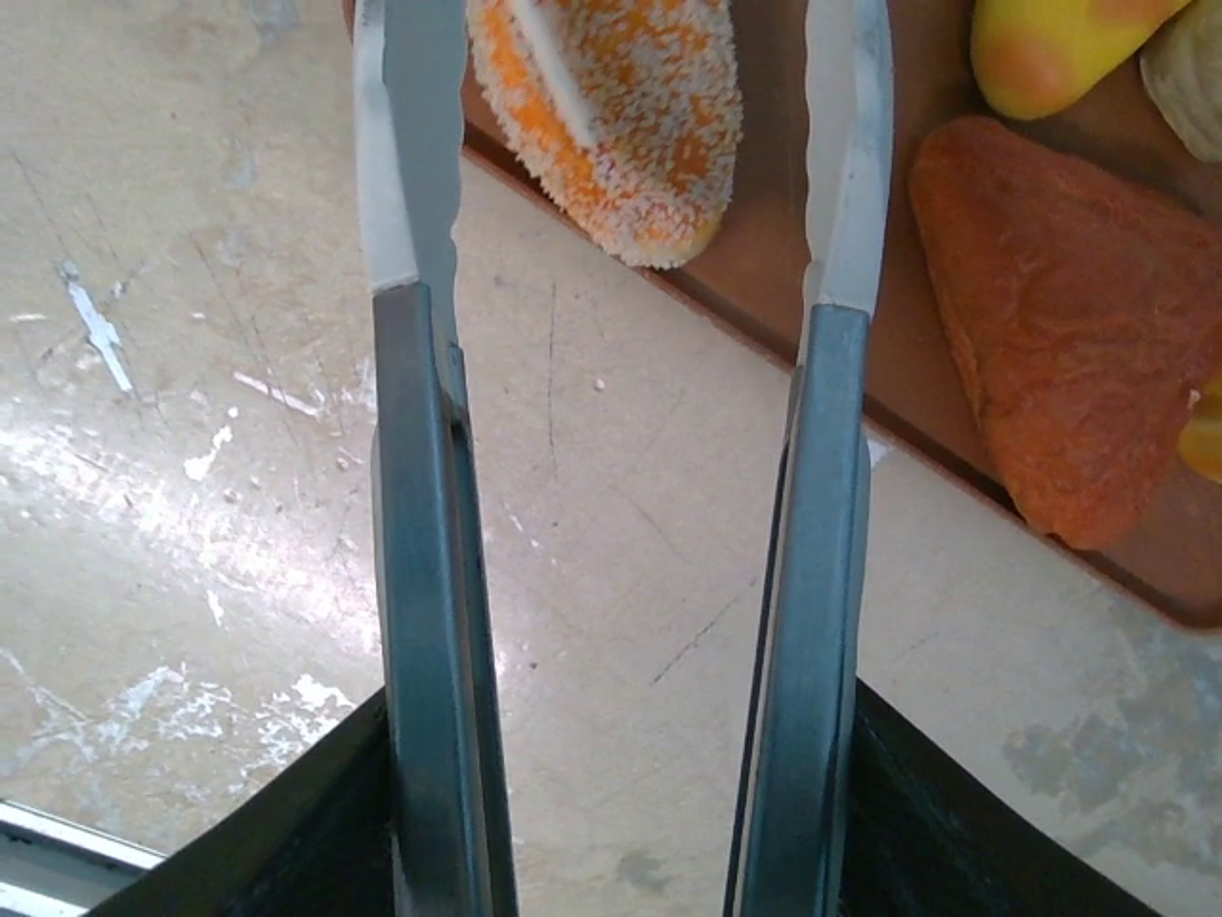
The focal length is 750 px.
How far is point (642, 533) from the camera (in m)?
0.25
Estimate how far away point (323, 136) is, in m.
0.21
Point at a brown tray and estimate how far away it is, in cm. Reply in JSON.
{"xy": [749, 276], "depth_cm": 23.3}
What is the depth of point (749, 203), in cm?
22.8
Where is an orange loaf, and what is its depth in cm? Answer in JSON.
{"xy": [613, 96], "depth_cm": 17.1}
